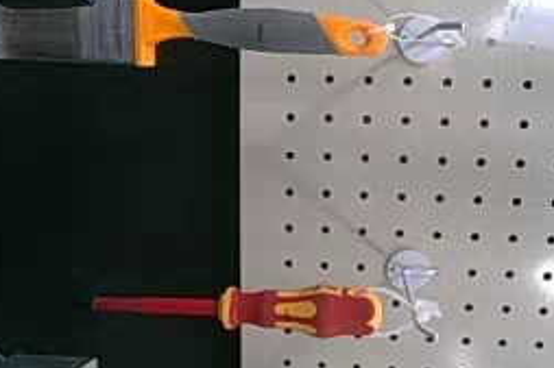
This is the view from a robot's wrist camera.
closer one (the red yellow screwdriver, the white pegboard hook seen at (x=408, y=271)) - The red yellow screwdriver.
